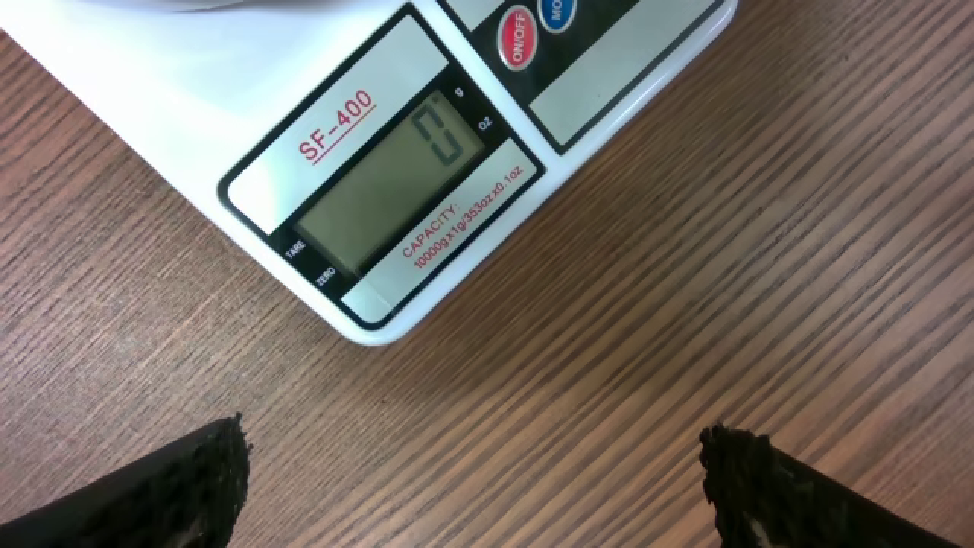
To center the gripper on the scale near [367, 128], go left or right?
left

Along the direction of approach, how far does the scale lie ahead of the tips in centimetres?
5.9

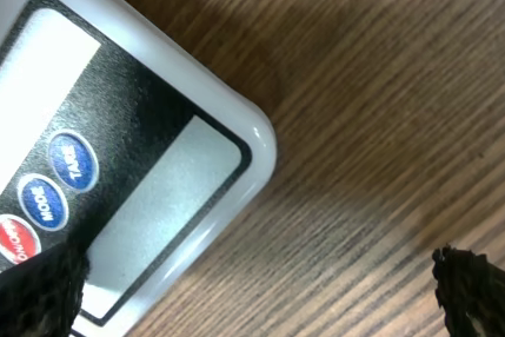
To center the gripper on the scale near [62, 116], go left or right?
left

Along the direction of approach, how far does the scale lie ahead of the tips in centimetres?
0.5

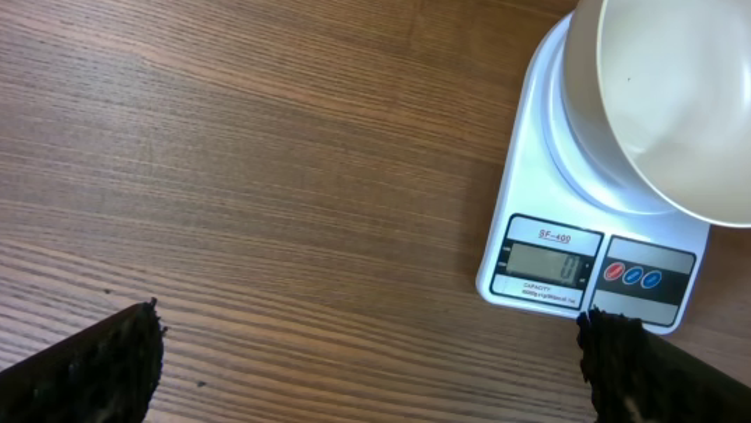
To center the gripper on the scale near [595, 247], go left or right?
right

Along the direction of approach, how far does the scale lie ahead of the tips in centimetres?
17.7

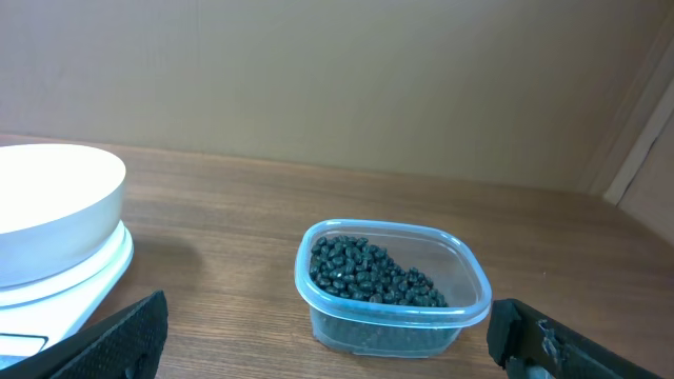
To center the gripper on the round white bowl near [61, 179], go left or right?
left

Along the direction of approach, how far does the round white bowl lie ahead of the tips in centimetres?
25.5

